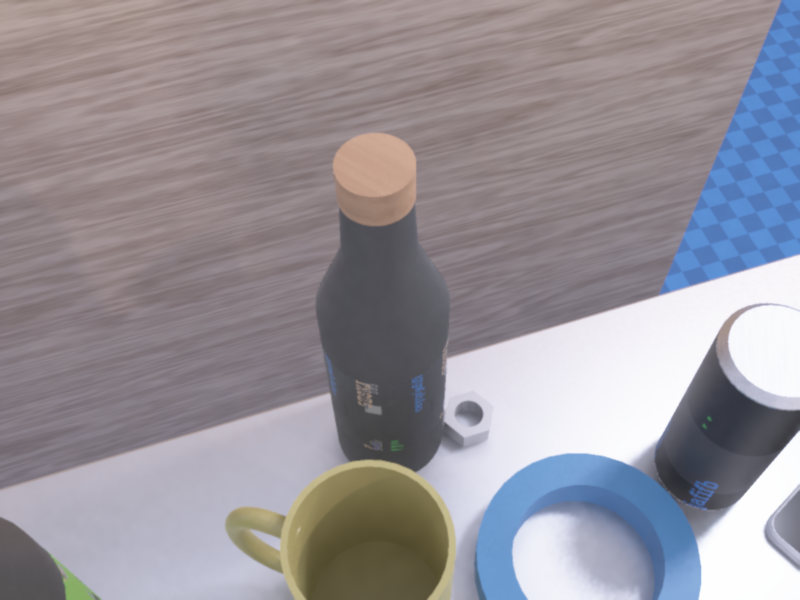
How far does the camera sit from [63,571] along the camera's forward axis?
361mm

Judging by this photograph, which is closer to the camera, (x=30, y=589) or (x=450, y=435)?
(x=30, y=589)

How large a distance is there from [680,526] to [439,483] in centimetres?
12.8

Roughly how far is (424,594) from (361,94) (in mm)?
361

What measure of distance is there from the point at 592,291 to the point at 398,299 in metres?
0.697

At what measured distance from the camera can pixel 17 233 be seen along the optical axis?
67.6 cm

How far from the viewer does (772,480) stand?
0.508 meters

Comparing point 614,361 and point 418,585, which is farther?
point 614,361

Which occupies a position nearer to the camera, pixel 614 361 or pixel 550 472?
pixel 550 472

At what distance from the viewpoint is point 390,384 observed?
414 mm

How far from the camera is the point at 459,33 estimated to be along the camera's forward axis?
2.135 feet

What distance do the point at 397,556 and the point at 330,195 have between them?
35.2cm

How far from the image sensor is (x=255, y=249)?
30.74 inches

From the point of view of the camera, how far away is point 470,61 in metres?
0.677

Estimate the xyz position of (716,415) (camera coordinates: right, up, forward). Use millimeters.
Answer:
(144, -53, 420)

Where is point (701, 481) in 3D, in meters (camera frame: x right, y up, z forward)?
(0.153, -0.092, 0.468)

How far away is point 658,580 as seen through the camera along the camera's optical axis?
0.470m
